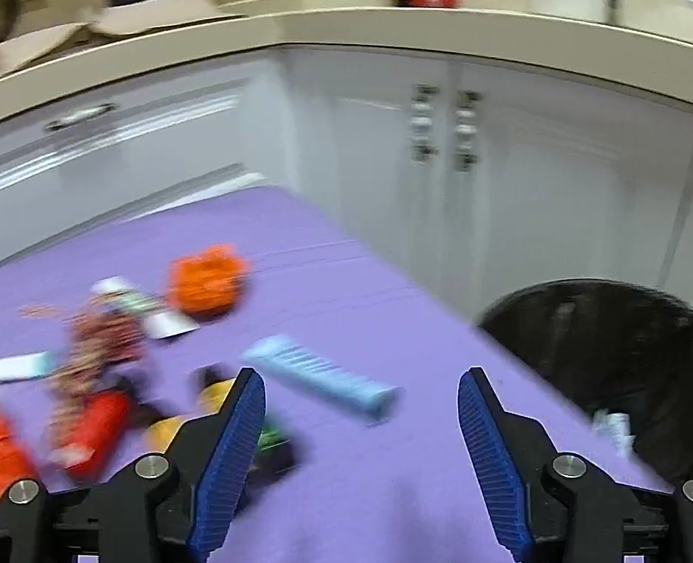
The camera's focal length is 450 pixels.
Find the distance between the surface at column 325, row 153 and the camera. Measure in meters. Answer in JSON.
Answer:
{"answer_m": 0.879}
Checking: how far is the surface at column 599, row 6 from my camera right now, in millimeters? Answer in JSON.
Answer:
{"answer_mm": 653}
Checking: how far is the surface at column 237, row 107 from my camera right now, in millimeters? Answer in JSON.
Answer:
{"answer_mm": 820}
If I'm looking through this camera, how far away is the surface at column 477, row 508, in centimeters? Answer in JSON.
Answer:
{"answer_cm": 17.2}
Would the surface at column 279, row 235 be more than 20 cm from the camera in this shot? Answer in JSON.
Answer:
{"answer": true}
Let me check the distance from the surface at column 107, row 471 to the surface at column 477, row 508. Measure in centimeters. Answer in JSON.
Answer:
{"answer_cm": 17.6}
